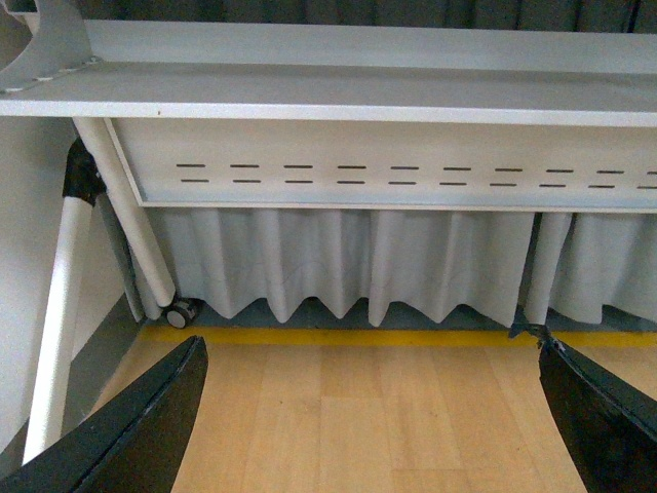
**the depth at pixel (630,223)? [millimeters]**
794 mm.

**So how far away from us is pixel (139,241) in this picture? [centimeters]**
74.5 cm.

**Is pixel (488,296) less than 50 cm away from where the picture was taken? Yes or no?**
No.

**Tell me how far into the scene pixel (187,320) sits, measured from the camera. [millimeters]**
890 mm.

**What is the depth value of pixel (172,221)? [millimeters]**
791 mm.

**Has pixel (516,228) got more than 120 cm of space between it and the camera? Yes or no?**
No.

